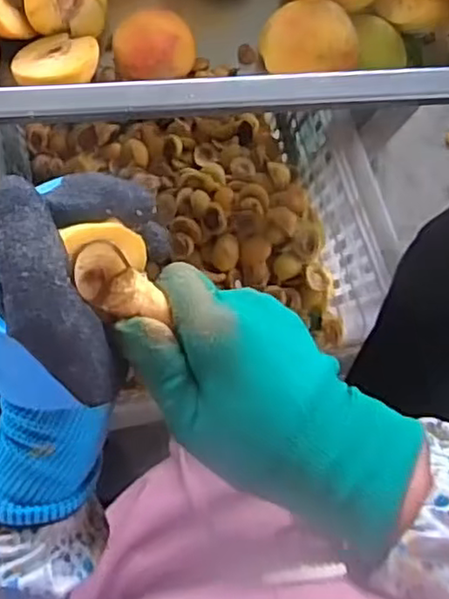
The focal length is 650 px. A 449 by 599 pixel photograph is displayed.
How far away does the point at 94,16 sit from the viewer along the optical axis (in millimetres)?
439

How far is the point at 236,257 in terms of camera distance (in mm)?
728

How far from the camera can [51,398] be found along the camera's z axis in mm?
292

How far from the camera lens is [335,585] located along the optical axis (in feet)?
1.00

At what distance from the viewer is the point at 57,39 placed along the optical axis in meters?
0.43

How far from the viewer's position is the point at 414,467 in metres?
0.33

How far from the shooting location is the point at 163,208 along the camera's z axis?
735 millimetres

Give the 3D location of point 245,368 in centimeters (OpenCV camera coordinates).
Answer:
(0.7, 2.7, 30.6)

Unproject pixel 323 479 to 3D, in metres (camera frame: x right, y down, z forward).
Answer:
(0.039, 0.071, 0.312)

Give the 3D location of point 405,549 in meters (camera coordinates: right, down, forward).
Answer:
(0.070, 0.094, 0.308)

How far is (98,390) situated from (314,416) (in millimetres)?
96

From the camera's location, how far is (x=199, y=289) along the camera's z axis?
31.1 cm

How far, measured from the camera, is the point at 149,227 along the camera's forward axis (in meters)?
0.33
